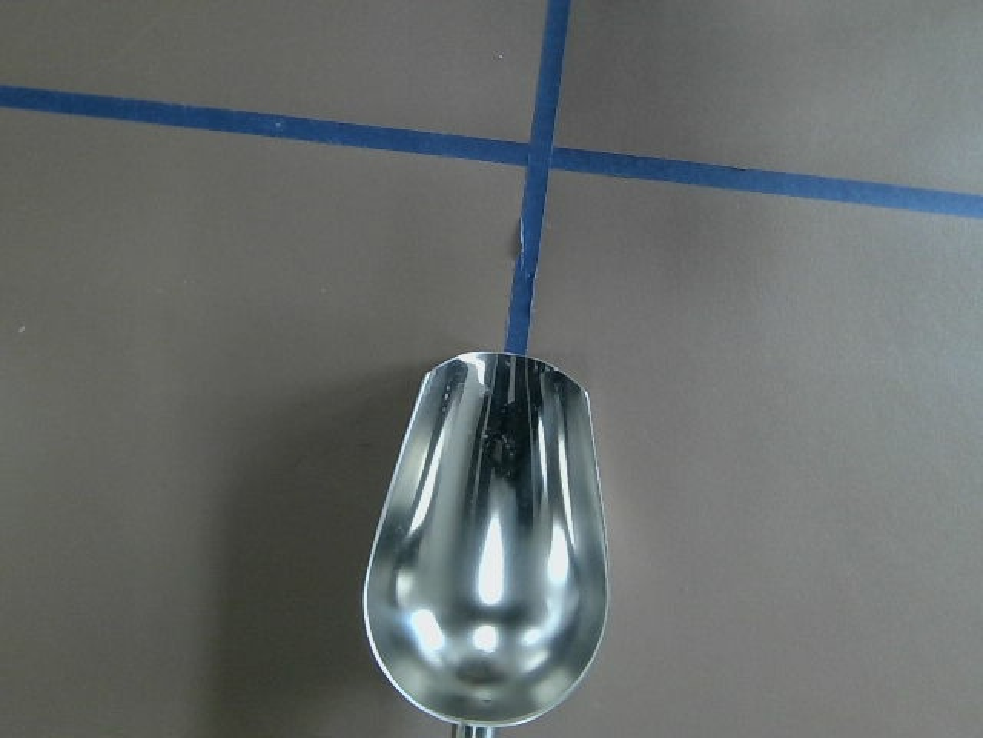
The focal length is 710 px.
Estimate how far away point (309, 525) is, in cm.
32.2
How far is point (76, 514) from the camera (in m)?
0.323
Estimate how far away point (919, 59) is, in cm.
31.3
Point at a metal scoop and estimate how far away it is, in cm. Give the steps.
Location: (486, 580)
Edges: (374, 545), (604, 545)
Size in pixels = 604 − 374 = 230 px
Real size ≈ 9.5 cm
Distance from the camera = focal length × real size ÷ size in pixels = 710 × 9.5 ÷ 230 = 29.3 cm
